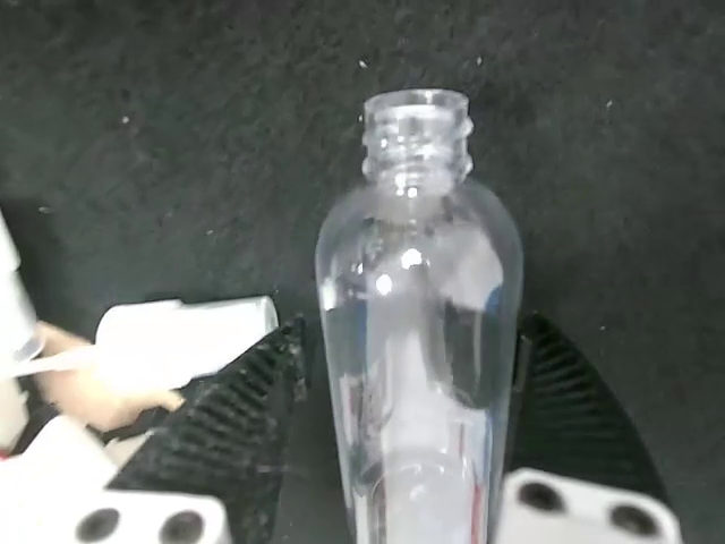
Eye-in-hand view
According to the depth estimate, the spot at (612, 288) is 0.127 meters from the camera.
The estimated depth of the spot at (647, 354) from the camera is 0.135 meters.
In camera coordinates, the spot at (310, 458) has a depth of 0.164 meters.
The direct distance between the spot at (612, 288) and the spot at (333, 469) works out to 0.100 meters.
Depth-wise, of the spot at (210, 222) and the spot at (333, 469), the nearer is the spot at (210, 222).
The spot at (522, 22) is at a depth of 0.102 meters.
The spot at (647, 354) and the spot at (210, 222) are 0.117 meters apart.
